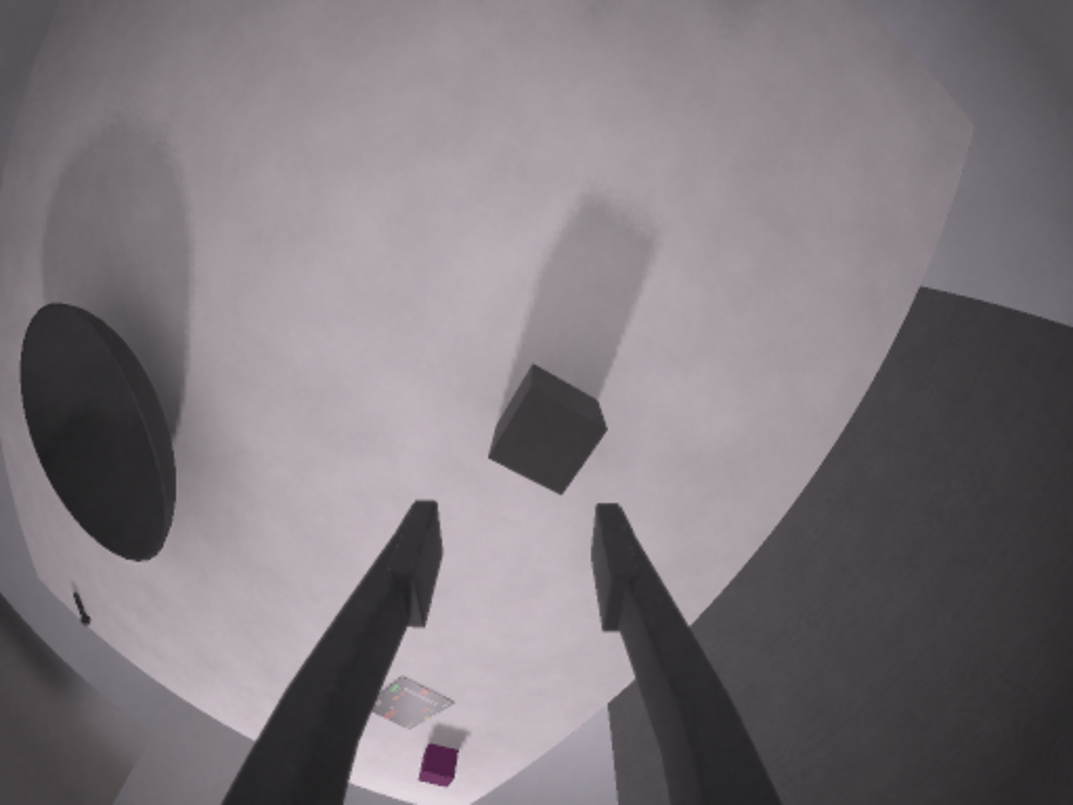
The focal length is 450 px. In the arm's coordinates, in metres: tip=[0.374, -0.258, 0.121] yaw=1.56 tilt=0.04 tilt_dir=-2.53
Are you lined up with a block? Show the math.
Block: pixel (548, 430)
Going straight down, the gripper lands at: (523, 452)
Error right in the image ≈ 0.011 m
Error up in the image ≈ 0.010 m
Image right, in the arm's axes = (cos(yaw), sin(yaw)) = (cos(1.56), sin(1.56)) = (0.011, 1.000)
Image up, in the arm's axes = (-sin(yaw), cos(yaw)) = (-1.000, 0.011)
Move = error right · image right + error up · image up = 0.011 · (0.011, 1.000) + 0.010 · (-1.000, 0.011) = (-0.010, 0.011) m
Goal = tip + move = (0.374, -0.258) + (-0.010, 0.011) = (0.364, -0.247) m
Distance to move = √((-0.010)² + 0.011²) = 0.015 m
Lined up (within 0.02 m)? 0.015 < 0.02, so yes
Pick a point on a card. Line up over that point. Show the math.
Card: pixel (409, 703)
Going straight down, the gripper lands at: (523, 452)
Error right in the image ≈ -0.104 m
Error up in the image ≈ -0.276 m
Image right, in the arm's axes = (cos(yaw), sin(yaw)) = (cos(1.56), sin(1.56)) = (0.011, 1.000)
Image up, in the arm's axes = (-sin(yaw), cos(yaw)) = (-1.000, 0.011)
Move = error right · image right + error up · image up = -0.104 · (0.011, 1.000) + (-0.276) · (-1.000, 0.011) = (0.275, -0.107) m
Goal = tip + move = (0.374, -0.258) + (0.275, -0.107) = (0.649, -0.365) m
Distance to move = √(0.275² + (-0.107)²) = 0.295 m
Lined up to begin with (within 0.02 m)? 0.295 ≥ 0.02, so no
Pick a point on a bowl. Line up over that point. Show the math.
Bowl: pixel (99, 430)
Going straight down, the gripper lands at: (523, 452)
Error right in the image ≈ -0.347 m
Error up in the image ≈ -0.020 m (measured parallel to the ground, though from here the point appears above the landing spot)
Image right, in the arm's axes = (cos(yaw), sin(yaw)) = (cos(1.56), sin(1.56)) = (0.011, 1.000)
Image up, in the arm's axes = (-sin(yaw), cos(yaw)) = (-1.000, 0.011)
Move = error right · image right + error up · image up = -0.347 · (0.011, 1.000) + (-0.020) · (-1.000, 0.011) = (0.016, -0.347) m
Goal = tip + move = (0.374, -0.258) + (0.016, -0.347) = (0.390, -0.605) m
Distance to move = √(0.016² + (-0.347)²) = 0.347 m
Lined up to begin with (within 0.02 m)? 0.347 ≥ 0.02, so no
